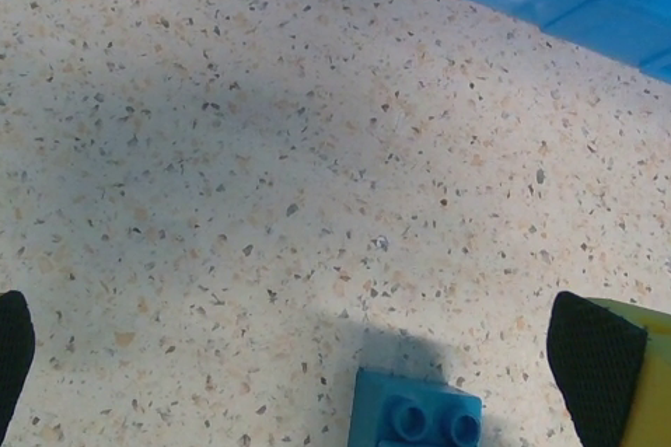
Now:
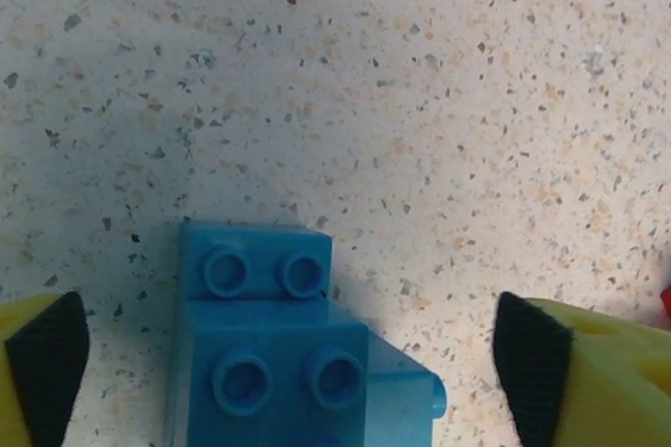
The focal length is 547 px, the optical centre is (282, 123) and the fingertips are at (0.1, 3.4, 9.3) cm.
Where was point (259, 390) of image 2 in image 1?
out of view
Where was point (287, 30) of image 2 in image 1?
[440, 225]
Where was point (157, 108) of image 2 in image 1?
[346, 279]
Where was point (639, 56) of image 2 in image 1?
out of view
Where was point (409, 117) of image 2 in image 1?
[528, 300]
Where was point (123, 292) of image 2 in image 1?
[312, 424]
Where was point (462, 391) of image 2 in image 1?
out of view
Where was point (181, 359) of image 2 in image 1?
out of view
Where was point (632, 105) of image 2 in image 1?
out of view
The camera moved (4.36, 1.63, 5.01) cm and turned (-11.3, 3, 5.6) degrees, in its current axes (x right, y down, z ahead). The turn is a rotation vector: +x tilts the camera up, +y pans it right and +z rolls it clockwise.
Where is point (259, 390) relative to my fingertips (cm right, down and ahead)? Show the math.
Match in image 1: out of view, so can't triangulate
Estimated depth ≈ 9.8 cm
Right of the camera = (x − centre x) × depth / focal length = (259 − 282) × 9.8 / 547 = -0.4 cm
Down from the camera = (y − centre y) × depth / focal length = (390 − 123) × 9.8 / 547 = 4.8 cm
Offset = (right, down, depth) − fingertips = (-0.4, 4.8, 9.8) − (0.1, 3.4, 9.3) = (-0.5, 1.4, 0.5) cm
Is that point where the fingertips would close? maybe
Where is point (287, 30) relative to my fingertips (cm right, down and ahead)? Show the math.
Match in image 1: (440, 225)
Lens distortion: small
Without the rotation = (440, 225) rotated by (11.3, -3, -5.6) degrees = (411, 101)
Shift in x = 411 − 287 = 124 px
Pixels from centre = 411 − 282 = 129 px
Depth = (focal length × move right − pixels from centre × move ahead) / shift = (547 × 4.36 − 129 × 5.01) / 124 = (2384.92 − 646.29) / 124 = 1738.63 / 124 = 14.0 cm
Right of the camera = (x − centre x) × depth / focal length = (287 − 282) × 14.0 / 547 = 0.1 cm
Down from the camera = (y − centre y) × depth / focal length = (30 − 123) × 14.0 / 547 = -2.4 cm
Offset = (right, down, depth) − fingertips = (0.1, -2.4, 14.0) − (0.1, 3.4, 9.3) = (0.0, -5.8, 4.7) cm
Is that point where the fingertips would close? no
